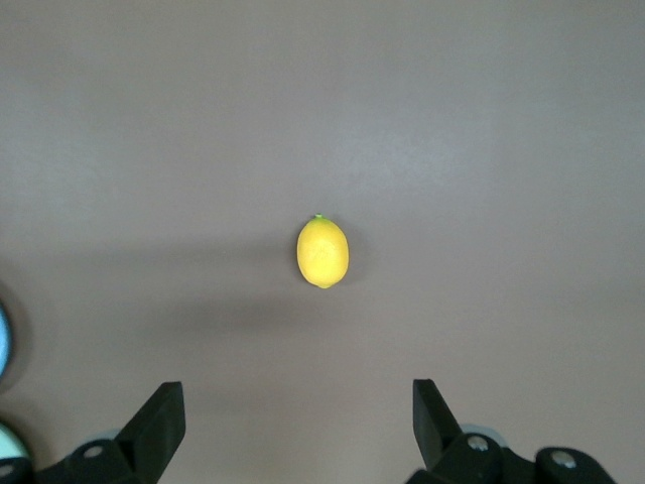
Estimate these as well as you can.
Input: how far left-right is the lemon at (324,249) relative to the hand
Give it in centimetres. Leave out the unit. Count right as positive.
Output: +1.3
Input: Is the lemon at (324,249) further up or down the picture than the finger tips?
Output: up
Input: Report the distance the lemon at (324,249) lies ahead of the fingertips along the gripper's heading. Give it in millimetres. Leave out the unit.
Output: 324
